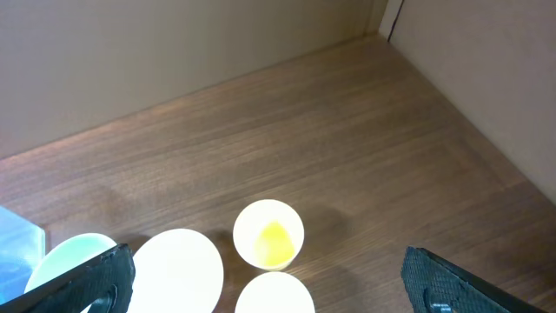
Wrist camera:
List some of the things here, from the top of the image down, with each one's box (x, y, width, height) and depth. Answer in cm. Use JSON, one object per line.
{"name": "white cup", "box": [233, 199, 71, 71], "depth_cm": 34.3}
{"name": "white cup", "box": [128, 229, 96, 84], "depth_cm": 37.2}
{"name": "light green cup", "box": [24, 233, 92, 59], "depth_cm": 36.2}
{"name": "white cup", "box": [235, 272, 80, 41], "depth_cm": 29.5}

